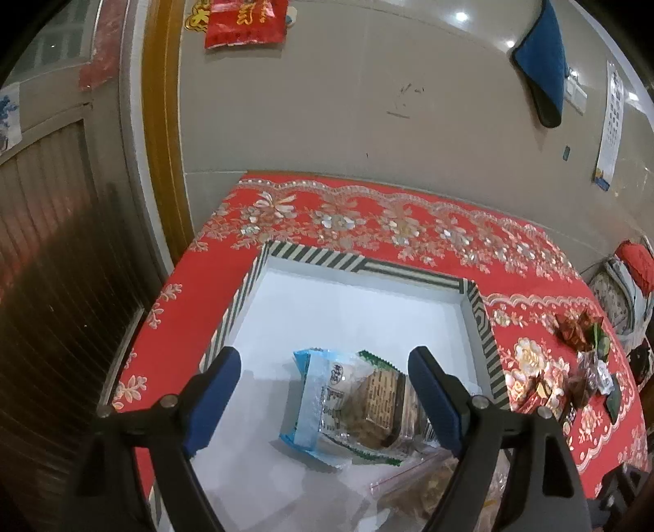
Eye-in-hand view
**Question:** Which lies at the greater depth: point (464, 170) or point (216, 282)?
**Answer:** point (464, 170)

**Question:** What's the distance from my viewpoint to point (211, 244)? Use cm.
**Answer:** 28.4

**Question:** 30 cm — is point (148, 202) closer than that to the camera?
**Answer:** no

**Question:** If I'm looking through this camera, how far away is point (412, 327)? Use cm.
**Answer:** 22.6

